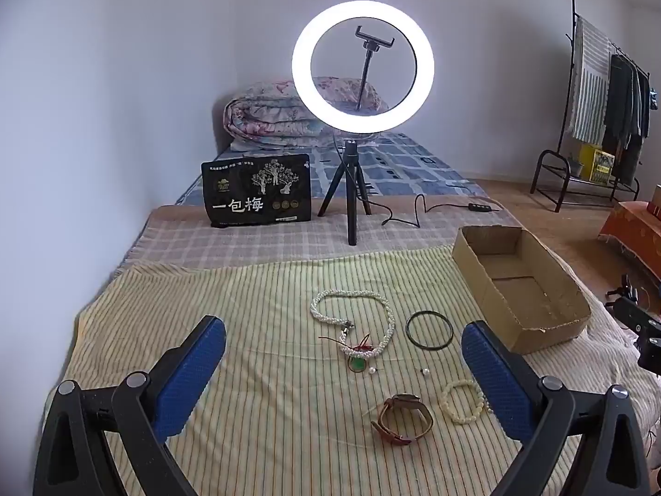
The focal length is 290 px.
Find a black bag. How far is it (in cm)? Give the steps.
Pixel: (260, 190)
Endpoints: (254, 157), (259, 224)
Size in the image = √((259 - 254)² + (224 - 157)²) = 67 px
Physical size ≈ 14.2 cm
Depth = focal length · physical size / size in the image = 290 · 14.2 / 67 = 61.5 cm
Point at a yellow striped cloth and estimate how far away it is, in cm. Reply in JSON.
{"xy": [279, 430], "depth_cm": 24.6}
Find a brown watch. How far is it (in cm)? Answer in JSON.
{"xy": [400, 401], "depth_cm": 26.4}
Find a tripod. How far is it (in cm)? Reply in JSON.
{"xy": [348, 169], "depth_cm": 54.8}
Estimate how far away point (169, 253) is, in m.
0.494
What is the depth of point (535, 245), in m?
0.466
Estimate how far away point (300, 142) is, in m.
1.218
